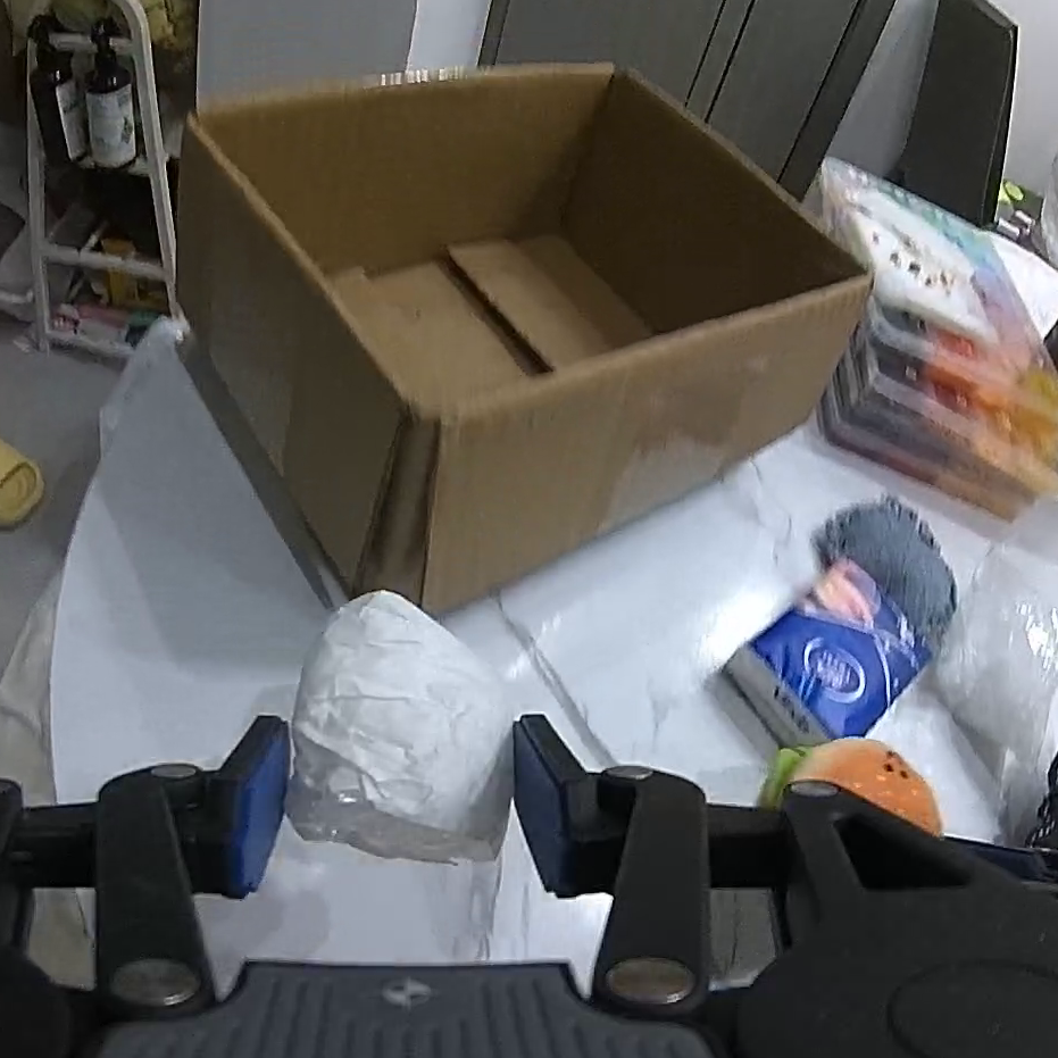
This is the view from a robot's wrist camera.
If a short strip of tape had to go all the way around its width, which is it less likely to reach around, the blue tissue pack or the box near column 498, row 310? the box
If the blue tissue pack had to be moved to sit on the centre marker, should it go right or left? left
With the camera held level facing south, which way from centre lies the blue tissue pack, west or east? west
